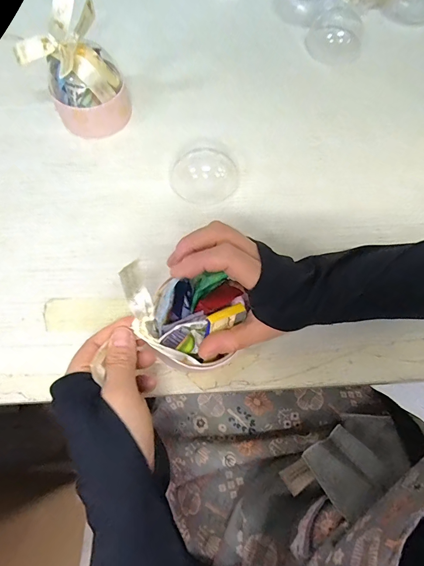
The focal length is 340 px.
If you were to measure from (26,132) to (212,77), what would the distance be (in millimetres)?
245

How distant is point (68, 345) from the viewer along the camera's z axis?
322 mm

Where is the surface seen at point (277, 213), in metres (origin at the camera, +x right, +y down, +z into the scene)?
(0.073, -0.077, 0.380)

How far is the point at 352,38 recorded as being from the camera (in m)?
0.466

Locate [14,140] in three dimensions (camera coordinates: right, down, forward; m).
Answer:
(-0.233, -0.168, 0.409)

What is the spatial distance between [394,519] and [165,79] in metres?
0.517

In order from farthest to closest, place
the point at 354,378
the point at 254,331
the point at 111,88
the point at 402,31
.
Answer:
the point at 402,31 → the point at 111,88 → the point at 354,378 → the point at 254,331

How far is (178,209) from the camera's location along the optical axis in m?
0.379

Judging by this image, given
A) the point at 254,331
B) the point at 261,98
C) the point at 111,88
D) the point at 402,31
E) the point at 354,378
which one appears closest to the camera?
the point at 254,331

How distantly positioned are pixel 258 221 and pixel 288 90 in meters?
0.207

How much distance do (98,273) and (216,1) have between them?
0.455m

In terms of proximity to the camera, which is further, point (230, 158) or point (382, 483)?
point (230, 158)

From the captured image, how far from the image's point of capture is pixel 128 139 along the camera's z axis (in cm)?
41.2

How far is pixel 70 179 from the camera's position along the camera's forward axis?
39.3 centimetres

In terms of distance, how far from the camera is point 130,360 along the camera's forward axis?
24.6 centimetres

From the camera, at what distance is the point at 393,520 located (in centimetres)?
23.1

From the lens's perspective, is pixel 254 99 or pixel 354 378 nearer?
pixel 354 378

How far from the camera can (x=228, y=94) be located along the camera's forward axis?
1.468 ft

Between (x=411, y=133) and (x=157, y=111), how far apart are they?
1.047 ft

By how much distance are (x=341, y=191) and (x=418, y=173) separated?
0.333 feet

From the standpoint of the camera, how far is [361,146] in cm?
41.3

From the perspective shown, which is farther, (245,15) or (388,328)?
(245,15)

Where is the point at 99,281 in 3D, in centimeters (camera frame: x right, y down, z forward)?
(-11.3, -0.2, 34.7)
